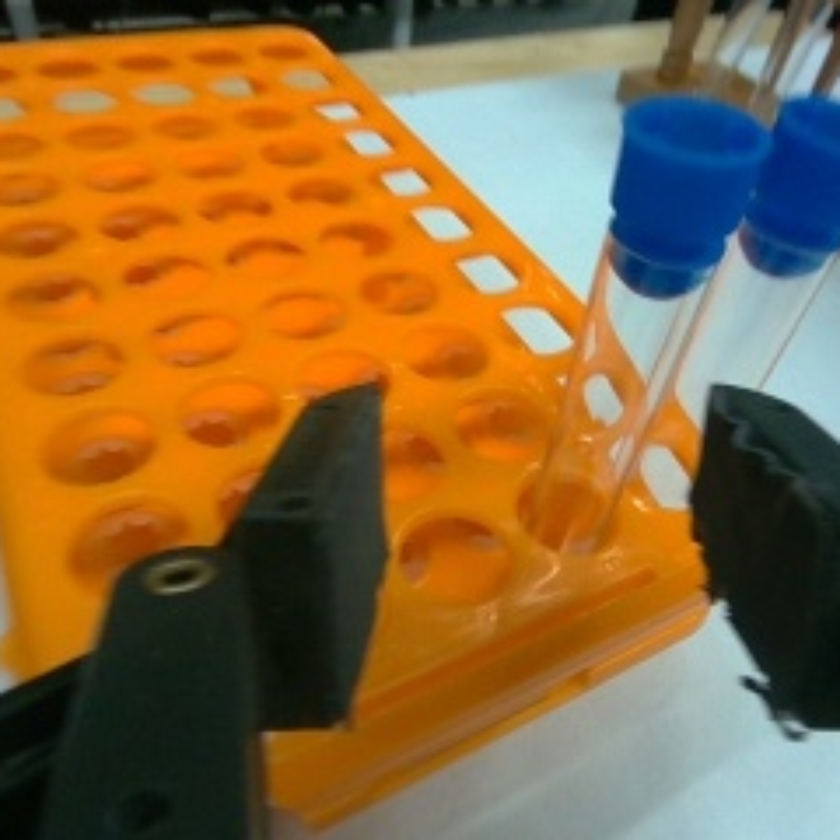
Since the blue cap near <698, 145> won't move, the orange rack near <222, 253> must go to the right in the image to meet it.
Distance to the camera of the blue cap near <698, 145>, compared with the orange rack near <222, 253>: closer.
